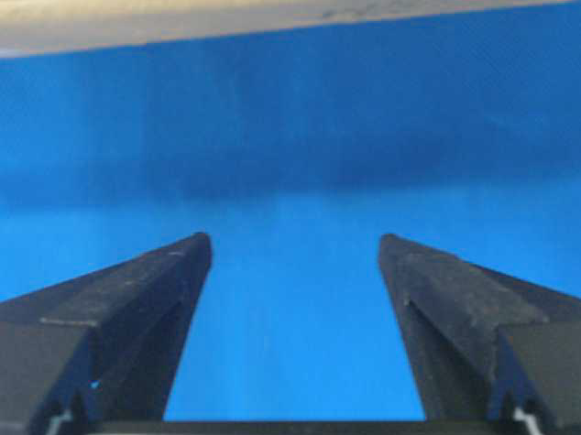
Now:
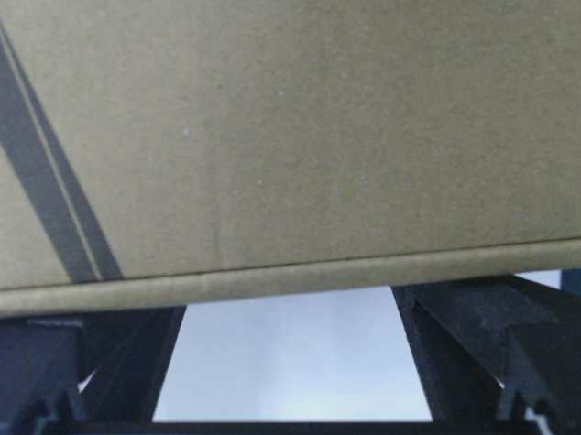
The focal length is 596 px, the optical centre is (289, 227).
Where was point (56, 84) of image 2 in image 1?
out of view
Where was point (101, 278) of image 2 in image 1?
out of view
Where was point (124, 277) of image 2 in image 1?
out of view
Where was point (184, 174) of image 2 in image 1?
out of view
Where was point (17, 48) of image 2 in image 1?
out of view
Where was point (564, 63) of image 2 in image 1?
out of view
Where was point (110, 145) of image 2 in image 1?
out of view
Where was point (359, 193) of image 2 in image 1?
out of view
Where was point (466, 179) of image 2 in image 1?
out of view
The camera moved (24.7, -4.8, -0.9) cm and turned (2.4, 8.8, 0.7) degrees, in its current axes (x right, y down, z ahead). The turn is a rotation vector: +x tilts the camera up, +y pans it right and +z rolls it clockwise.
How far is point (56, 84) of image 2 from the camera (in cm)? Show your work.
Same point in image 1: out of view, so can't triangulate
Depth by eye ≈ 8.1 cm
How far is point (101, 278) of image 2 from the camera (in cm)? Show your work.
Same point in image 1: out of view, so can't triangulate
Depth by eye ≈ 9.4 cm
